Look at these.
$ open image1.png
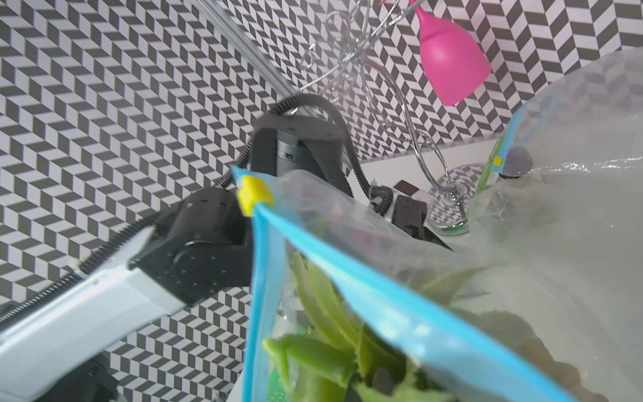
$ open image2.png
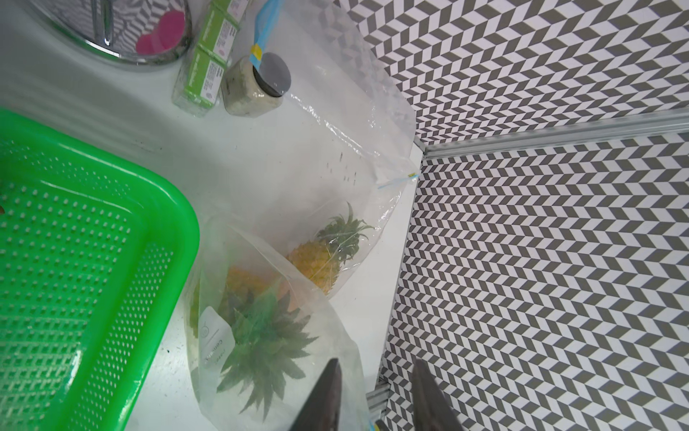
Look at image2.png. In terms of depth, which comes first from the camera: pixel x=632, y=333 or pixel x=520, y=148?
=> Pixel x=632, y=333.
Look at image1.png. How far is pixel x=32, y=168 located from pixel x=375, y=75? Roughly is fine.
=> 694 mm.
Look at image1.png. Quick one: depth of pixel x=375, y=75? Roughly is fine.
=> 655 mm.
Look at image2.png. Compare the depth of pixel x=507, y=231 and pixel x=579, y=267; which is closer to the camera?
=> Pixel x=579, y=267.
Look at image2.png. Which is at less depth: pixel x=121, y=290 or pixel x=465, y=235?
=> Pixel x=121, y=290.
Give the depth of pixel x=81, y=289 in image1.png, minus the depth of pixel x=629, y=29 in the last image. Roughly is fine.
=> -104 mm.
